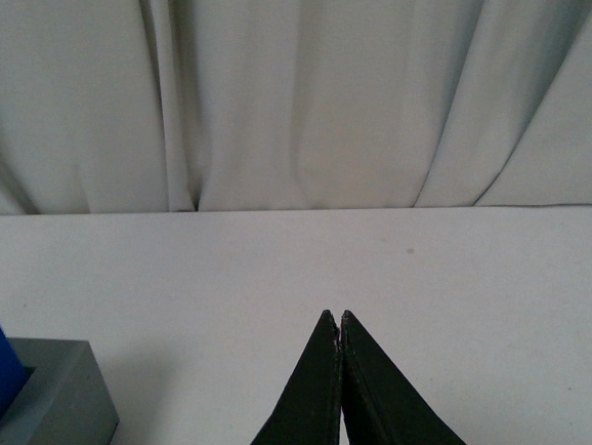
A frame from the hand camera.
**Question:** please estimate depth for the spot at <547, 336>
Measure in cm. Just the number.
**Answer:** 36.1

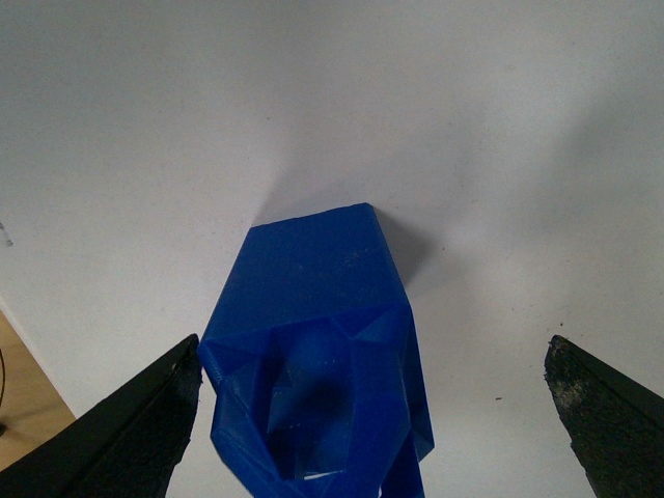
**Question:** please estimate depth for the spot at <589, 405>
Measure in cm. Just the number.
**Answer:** 8.4

